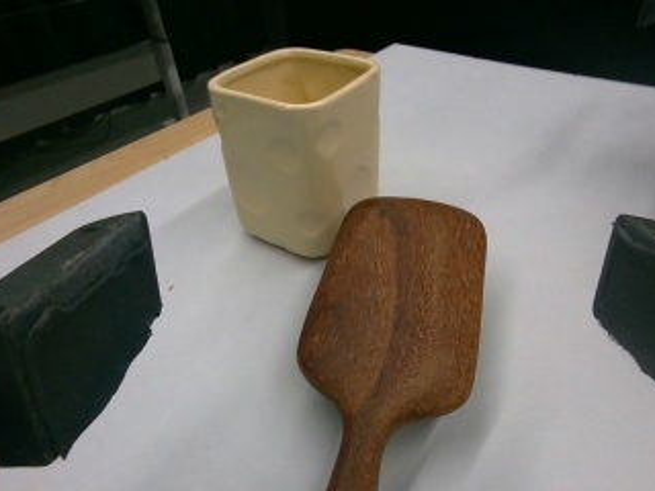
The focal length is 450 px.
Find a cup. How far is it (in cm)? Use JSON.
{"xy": [301, 129], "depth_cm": 23.3}
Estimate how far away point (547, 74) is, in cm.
53.5
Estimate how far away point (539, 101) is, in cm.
48.1
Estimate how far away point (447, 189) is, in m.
0.362
